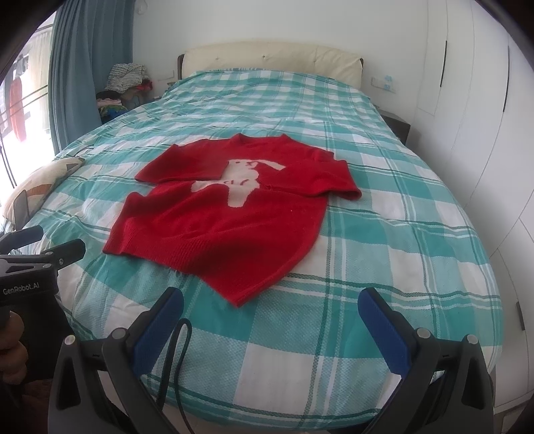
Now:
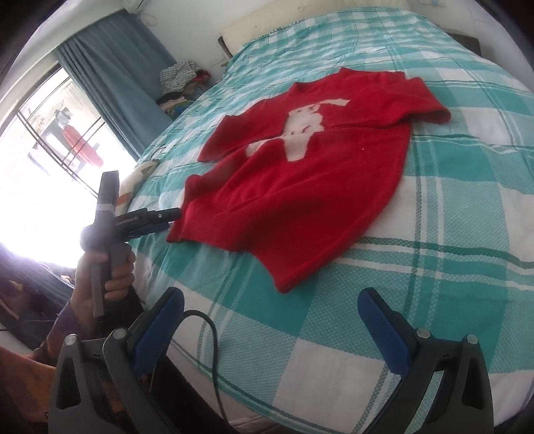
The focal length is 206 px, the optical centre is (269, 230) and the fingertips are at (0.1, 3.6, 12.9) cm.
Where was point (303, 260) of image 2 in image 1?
[248, 285]
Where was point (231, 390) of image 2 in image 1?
[188, 398]
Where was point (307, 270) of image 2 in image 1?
[253, 293]
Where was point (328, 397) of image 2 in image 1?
[280, 387]
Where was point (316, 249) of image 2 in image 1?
[259, 278]
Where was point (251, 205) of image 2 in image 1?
[202, 237]
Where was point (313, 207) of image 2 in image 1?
[254, 248]
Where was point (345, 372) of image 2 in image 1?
[289, 366]
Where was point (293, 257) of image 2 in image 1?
[239, 283]
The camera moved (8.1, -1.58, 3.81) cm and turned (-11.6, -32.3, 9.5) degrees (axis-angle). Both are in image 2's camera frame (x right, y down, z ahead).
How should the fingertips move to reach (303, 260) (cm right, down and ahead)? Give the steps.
In image 1: (248, 285)
Lens distortion: small
Corrected for the turn = (248, 285) rotated by (11.6, 32.3, -9.5) degrees = (377, 237)
Disparity in x = 377 − 303 = 74 px
Pixels from centre = 377 − 269 = 108 px
Depth = (focal length × move right − pixels from centre × move ahead) ÷ disparity = (206 × 8.1 − 108 × 3.81) ÷ 74 = (1668.6 − 411.48) ÷ 74 = 1257.12 ÷ 74 = 17.0 cm
Right of the camera ≈ 2.9 cm
Down from the camera ≈ 2.6 cm
From the fingertips = (right, down, depth) − fingertips = (2.9, 2.6, 17.0) − (0.1, 3.6, 12.9) = (2.8, -1.0, 4.1) cm
Between the fingers? no
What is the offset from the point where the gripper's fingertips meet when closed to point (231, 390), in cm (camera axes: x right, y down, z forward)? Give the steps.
In image 1: (188, 398)
Lens distortion: large, but it has little effect on this depth
Corrected for the turn = (188, 398) rotated by (11.6, 32.3, -9.5) degrees = (332, 335)
Disparity in x = 332 − 231 = 101 px
Pixels from centre = 332 − 269 = 63 px
Depth = (focal length × move right − pixels from centre × move ahead) ÷ disparity = (206 × 8.1 − 63 × 3.81) ÷ 101 = (1668.6 − 240.03) ÷ 101 = 1428.57 ÷ 101 = 14.1 cm
Right of the camera ≈ -3.4 cm
Down from the camera ≈ 14.4 cm
From the fingertips = (right, down, depth) − fingertips = (-3.4, 14.4, 14.1) − (0.1, 3.6, 12.9) = (-3.5, 10.8, 1.2) cm
Between the fingers? no
